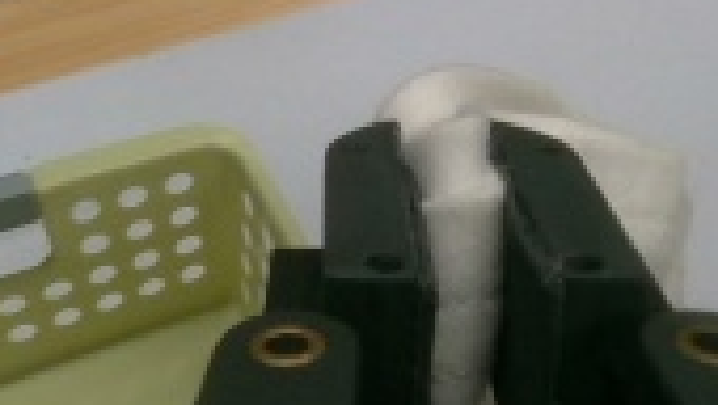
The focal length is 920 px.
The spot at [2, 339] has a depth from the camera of 30.3 centimeters.
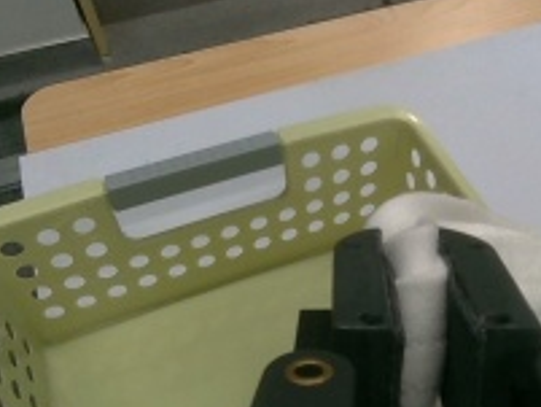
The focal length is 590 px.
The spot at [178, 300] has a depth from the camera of 31.2 centimeters.
